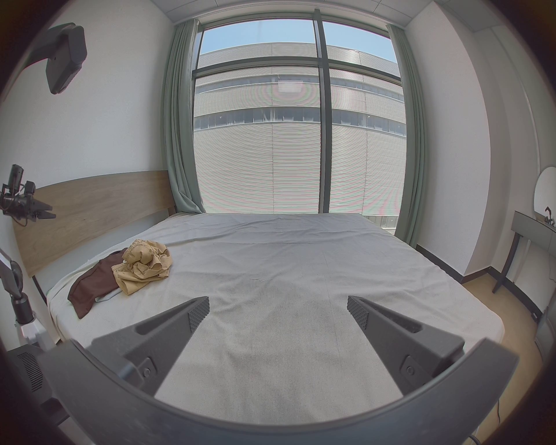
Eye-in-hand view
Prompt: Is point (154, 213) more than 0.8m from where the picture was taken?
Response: Yes

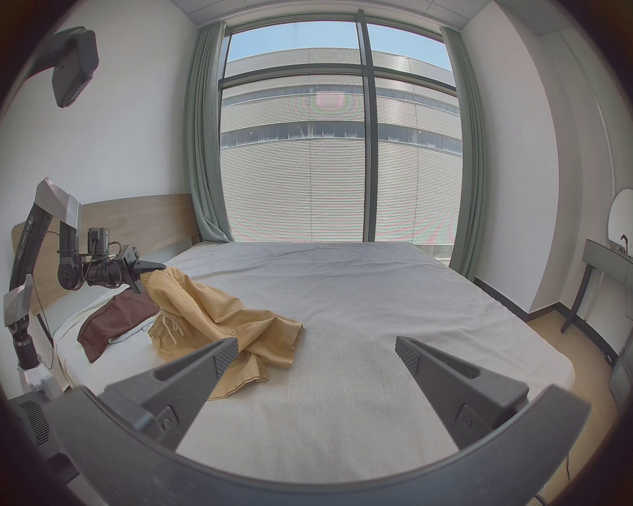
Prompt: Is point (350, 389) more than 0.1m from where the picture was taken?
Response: Yes

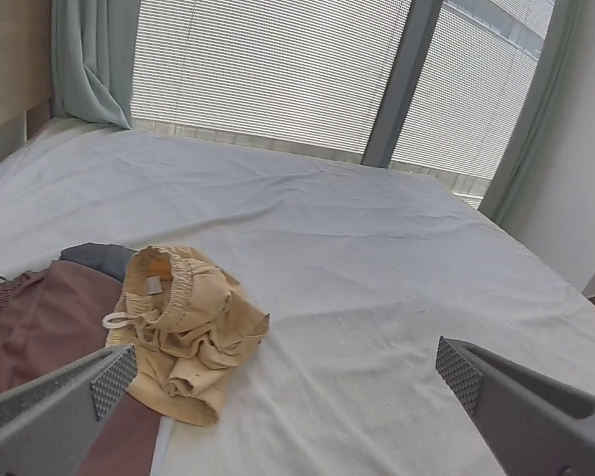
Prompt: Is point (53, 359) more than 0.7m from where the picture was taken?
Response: No

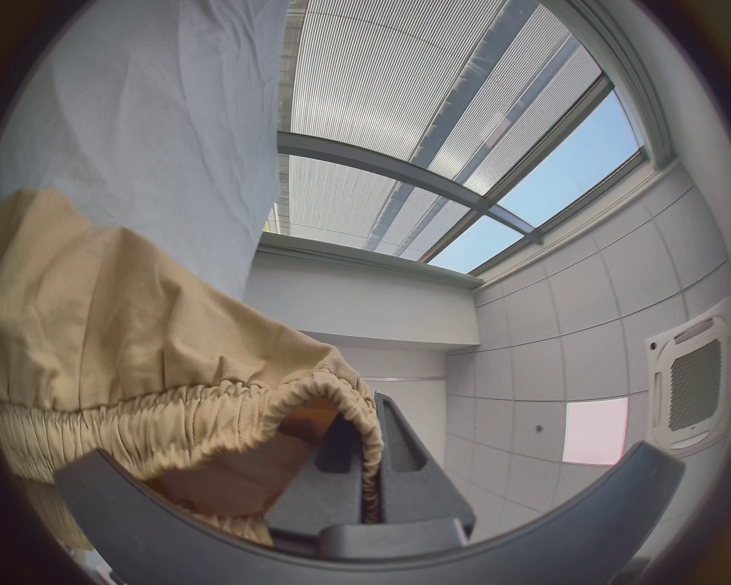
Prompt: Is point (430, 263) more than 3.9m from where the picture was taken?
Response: No

